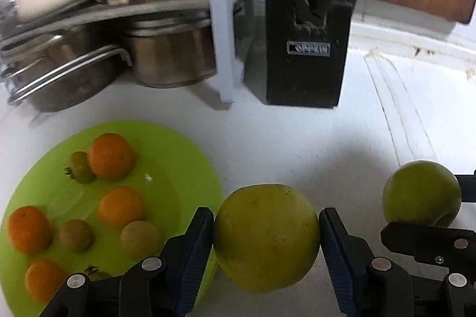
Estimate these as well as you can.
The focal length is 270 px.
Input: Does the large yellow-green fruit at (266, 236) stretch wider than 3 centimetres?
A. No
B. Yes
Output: B
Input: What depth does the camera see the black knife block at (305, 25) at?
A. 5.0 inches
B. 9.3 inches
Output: B
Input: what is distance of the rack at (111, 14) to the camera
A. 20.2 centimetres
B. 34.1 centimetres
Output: A
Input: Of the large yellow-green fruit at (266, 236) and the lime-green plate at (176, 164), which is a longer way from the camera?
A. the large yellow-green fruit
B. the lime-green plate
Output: B
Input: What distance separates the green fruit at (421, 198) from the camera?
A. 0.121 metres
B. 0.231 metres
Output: A
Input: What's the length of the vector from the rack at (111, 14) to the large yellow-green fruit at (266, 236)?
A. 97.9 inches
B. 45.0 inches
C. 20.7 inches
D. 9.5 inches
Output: D
